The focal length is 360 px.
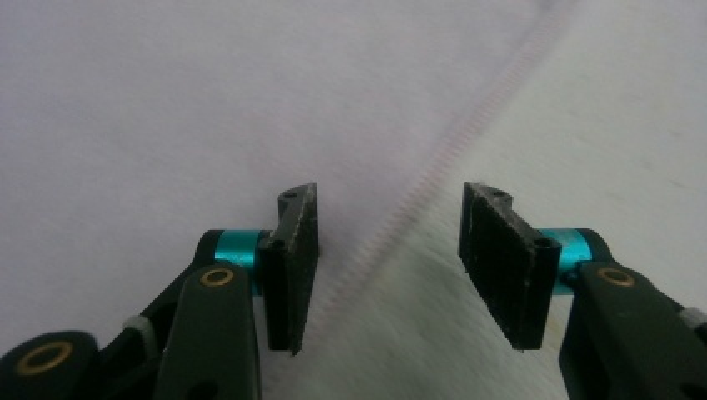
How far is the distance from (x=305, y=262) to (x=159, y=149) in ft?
0.26

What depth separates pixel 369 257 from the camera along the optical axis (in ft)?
0.37

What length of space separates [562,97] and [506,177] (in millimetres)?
48

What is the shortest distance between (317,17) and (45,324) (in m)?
0.15

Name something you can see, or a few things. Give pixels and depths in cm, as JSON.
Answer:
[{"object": "mat", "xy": [617, 142], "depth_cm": 13.5}, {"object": "towel", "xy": [209, 107], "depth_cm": 13.5}]

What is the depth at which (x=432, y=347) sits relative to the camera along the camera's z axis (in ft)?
0.33

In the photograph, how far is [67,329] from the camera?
0.09 metres

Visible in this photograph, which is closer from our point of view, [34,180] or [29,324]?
[29,324]

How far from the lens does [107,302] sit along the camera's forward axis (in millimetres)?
102

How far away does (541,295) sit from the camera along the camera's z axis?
7.0 centimetres

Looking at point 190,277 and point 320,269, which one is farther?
point 320,269

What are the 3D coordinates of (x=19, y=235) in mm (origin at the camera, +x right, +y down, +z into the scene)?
(-103, 11, 111)

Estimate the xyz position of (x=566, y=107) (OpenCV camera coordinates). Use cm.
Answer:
(8.4, -3.7, 14.1)

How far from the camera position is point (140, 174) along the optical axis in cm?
12.2

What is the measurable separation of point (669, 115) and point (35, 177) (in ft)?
0.77

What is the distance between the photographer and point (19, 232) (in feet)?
0.37

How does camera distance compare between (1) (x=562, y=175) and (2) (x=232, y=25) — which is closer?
(1) (x=562, y=175)

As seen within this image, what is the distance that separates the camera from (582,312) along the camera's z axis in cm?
6.3
